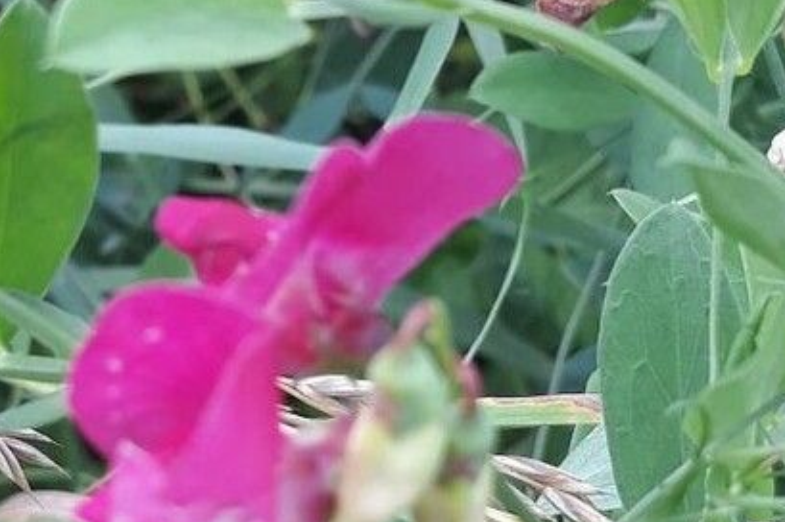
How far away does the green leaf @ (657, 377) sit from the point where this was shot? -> 27.4 centimetres.
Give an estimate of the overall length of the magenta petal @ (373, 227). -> 2.0 centimetres.
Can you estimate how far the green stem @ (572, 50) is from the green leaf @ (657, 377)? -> 5.7 centimetres.
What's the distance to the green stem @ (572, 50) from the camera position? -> 22.4 centimetres.
